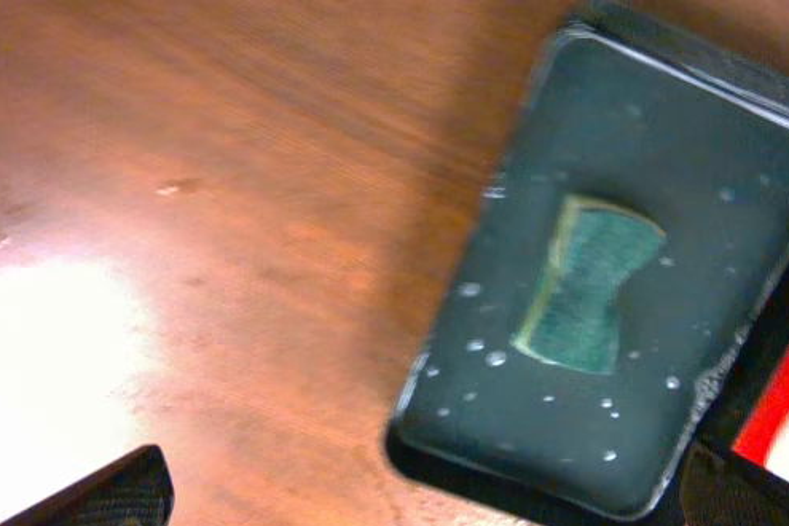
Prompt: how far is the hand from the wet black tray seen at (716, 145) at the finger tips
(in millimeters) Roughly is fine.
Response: 280 mm.

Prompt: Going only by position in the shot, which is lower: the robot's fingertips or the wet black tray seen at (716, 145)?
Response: The robot's fingertips.

